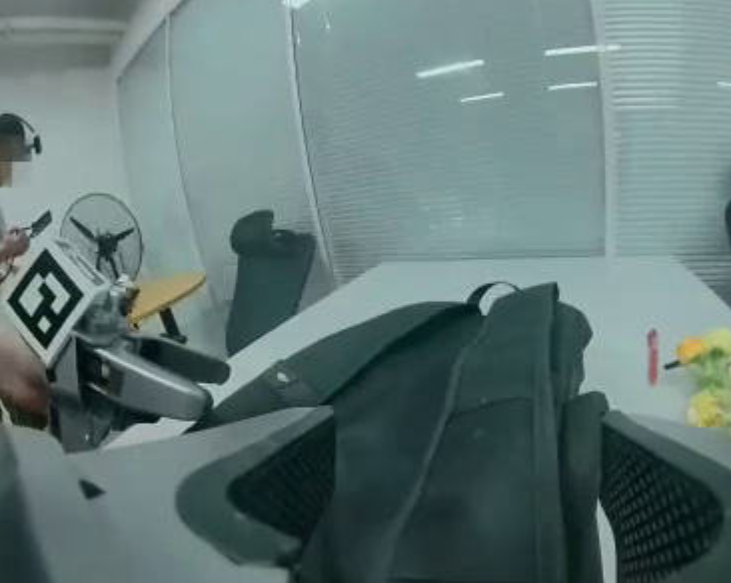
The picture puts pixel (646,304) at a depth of 0.436 metres.
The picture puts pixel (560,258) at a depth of 0.782 metres.
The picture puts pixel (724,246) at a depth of 0.475 metres.
